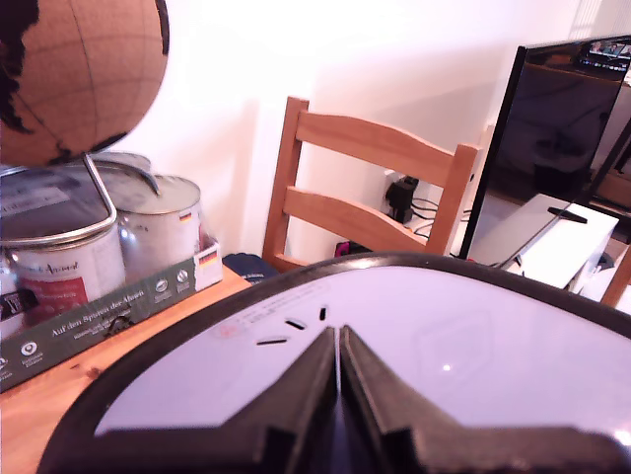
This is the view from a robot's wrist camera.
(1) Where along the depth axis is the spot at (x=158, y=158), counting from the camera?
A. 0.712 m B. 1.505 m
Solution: A
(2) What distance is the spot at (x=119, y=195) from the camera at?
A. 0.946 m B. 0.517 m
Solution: B
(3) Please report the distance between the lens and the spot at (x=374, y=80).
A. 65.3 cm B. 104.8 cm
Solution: B
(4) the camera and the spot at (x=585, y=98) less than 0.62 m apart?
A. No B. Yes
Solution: A
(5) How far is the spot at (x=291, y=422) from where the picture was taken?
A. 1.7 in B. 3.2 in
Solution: B
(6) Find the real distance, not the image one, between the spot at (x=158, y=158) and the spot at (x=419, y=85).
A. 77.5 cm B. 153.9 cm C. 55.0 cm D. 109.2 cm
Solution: A
